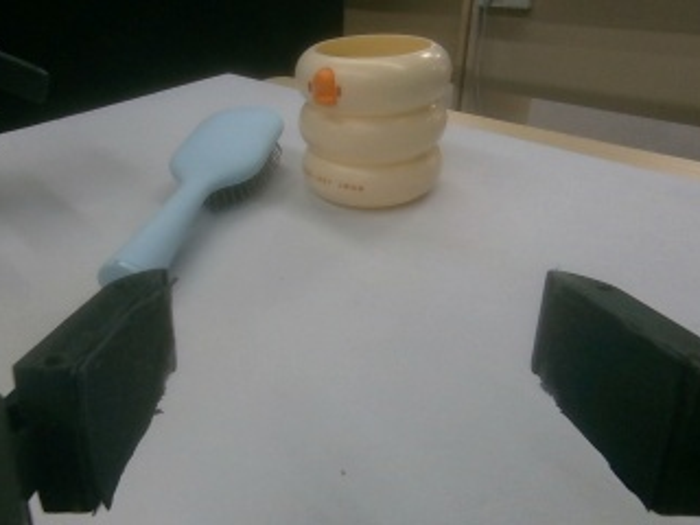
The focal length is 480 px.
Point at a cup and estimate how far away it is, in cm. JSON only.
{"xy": [372, 77], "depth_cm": 28.6}
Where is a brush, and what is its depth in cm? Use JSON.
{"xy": [224, 158], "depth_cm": 33.5}
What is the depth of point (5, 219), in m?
0.354
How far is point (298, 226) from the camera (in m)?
0.325
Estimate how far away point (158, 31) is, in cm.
82.9
